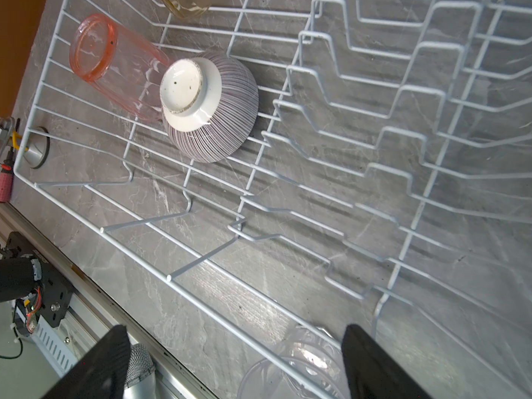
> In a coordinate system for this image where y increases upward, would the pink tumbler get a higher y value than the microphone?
yes
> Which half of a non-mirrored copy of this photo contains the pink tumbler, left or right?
left
